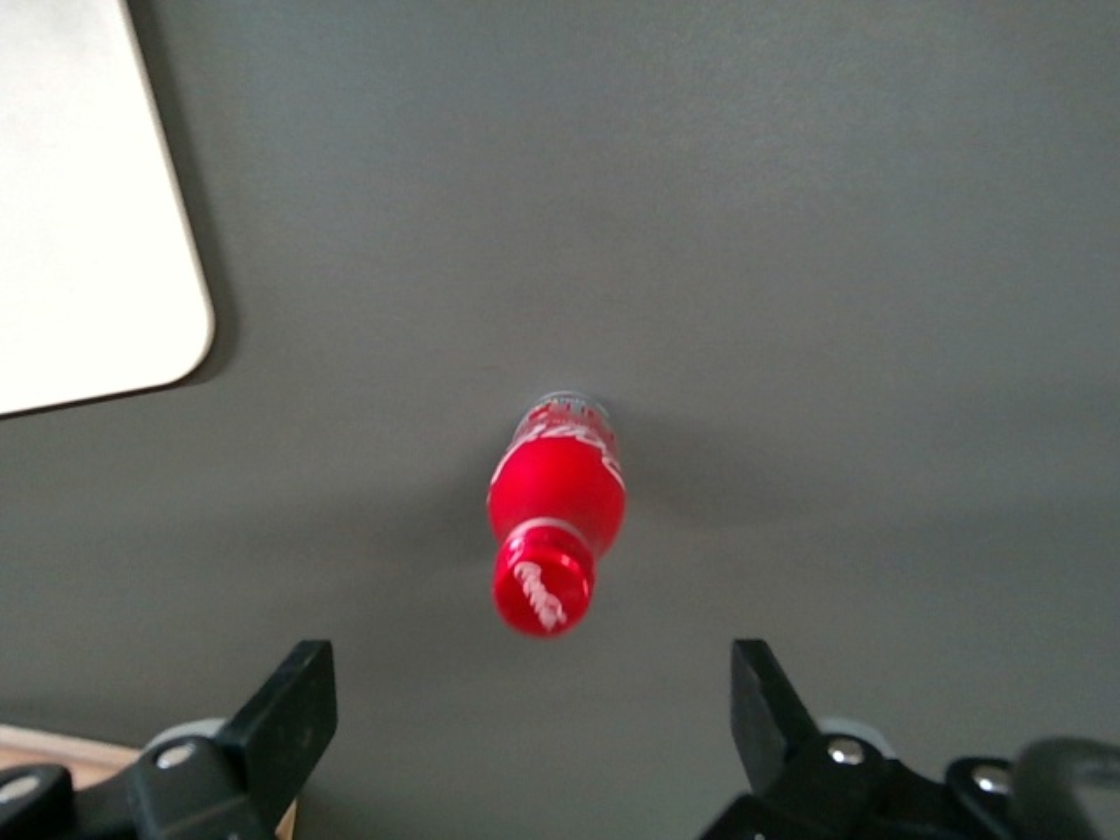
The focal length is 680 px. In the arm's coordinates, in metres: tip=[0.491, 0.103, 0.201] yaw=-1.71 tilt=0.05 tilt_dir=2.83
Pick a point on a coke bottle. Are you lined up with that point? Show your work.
Coke bottle: at (557, 490)
Spot straight below the gripper: (529, 627)
Offset right in the image: about 0.007 m
Offset up in the image: about 0.023 m
Image right, in the arm's axes = (cos(yaw), sin(yaw)) = (cos(-1.71), sin(-1.71)) = (-0.139, -0.990)
Image up, in the arm's axes = (-sin(yaw), cos(yaw)) = (0.990, -0.139)
Move = offset right * image right + offset up * image up = 0.007 * (-0.139, -0.990) + 0.023 * (0.990, -0.139) = (0.022, -0.010) m
Target = tip + move = (0.491, 0.103) + (0.022, -0.010) = (0.513, 0.093) m
Length of the move = sqrt(0.022^2 + (-0.010)^2) = 0.024 m
Lined up (within 0.02 m)? 0.024 >= 0.02, so no
